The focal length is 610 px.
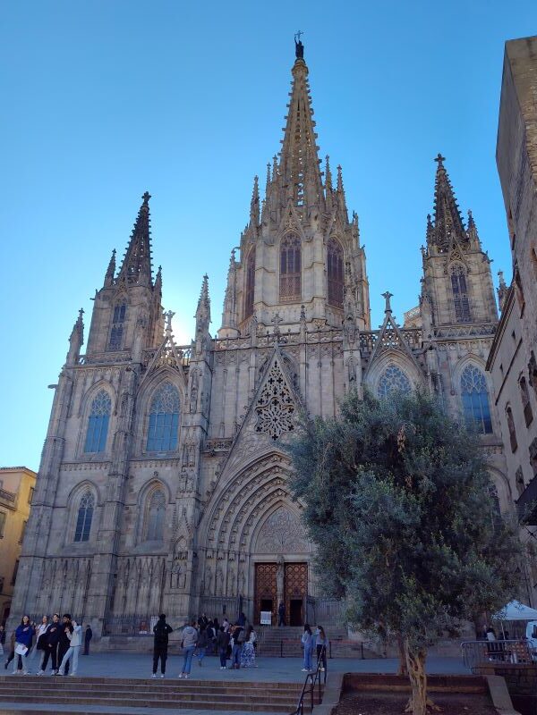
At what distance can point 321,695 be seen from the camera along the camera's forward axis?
13.5 meters

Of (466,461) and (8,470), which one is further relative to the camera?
(8,470)

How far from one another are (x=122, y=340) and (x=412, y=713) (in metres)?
29.9

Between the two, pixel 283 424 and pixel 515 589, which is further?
pixel 283 424

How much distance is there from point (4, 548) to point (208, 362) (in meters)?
19.8

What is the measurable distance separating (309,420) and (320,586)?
4.43 metres

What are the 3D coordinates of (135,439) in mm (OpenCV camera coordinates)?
(-7329, 4516, 33719)

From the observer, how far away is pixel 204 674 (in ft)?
56.7

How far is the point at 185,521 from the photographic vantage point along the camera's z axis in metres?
29.2

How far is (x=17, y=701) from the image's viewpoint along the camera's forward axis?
14219 millimetres

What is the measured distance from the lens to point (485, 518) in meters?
13.0

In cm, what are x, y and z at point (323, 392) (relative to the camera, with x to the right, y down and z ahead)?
(293, 188, 3256)

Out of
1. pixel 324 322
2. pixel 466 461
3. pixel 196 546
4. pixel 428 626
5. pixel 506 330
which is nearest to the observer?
pixel 428 626

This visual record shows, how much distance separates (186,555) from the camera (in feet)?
93.5

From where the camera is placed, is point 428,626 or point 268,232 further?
point 268,232

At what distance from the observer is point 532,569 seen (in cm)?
2372

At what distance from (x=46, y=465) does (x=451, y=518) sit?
2601 cm

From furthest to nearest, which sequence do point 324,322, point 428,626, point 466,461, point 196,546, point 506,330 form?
point 324,322, point 196,546, point 506,330, point 466,461, point 428,626

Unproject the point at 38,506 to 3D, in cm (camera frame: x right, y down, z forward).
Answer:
(-1212, 784, 3216)

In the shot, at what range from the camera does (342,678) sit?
13.3 meters

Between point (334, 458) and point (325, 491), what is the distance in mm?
826

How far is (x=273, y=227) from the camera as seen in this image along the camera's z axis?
44.1m

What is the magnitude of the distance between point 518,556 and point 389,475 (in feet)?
10.7
